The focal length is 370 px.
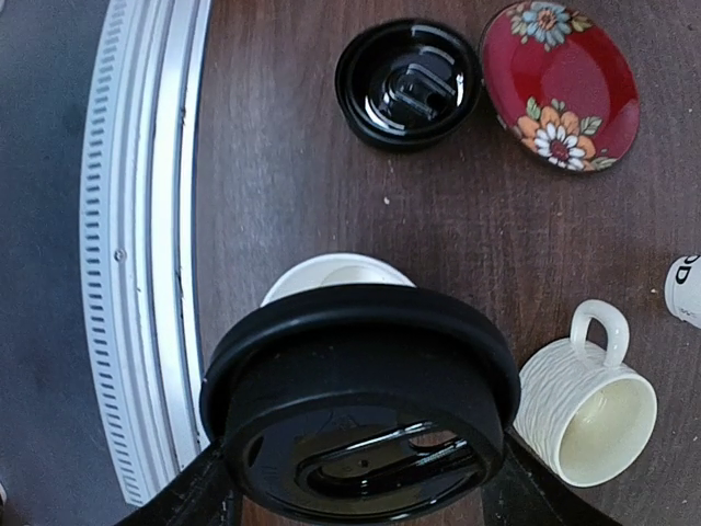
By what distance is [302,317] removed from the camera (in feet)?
0.24

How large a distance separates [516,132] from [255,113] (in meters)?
0.20

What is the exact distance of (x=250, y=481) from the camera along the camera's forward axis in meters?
0.08

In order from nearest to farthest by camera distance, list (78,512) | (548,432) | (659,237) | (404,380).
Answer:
1. (404,380)
2. (548,432)
3. (659,237)
4. (78,512)

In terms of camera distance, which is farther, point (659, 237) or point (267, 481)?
point (659, 237)

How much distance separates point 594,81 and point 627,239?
14.3cm

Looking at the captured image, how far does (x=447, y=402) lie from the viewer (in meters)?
0.07

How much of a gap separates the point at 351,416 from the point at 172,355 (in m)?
0.27

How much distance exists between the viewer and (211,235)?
0.28 meters

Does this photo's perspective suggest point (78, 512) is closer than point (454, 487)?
No

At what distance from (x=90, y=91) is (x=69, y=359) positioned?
27.1 cm

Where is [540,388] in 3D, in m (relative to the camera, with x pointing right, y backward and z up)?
(0.136, -0.241, -0.095)

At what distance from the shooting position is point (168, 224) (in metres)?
0.28

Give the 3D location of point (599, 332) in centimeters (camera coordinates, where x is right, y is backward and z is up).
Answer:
(21.6, -27.7, -6.4)

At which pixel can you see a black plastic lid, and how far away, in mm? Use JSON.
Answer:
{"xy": [362, 406], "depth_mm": 68}

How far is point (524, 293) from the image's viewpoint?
277mm

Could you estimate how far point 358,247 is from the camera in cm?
28.0

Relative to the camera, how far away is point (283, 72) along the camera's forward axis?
27.3cm
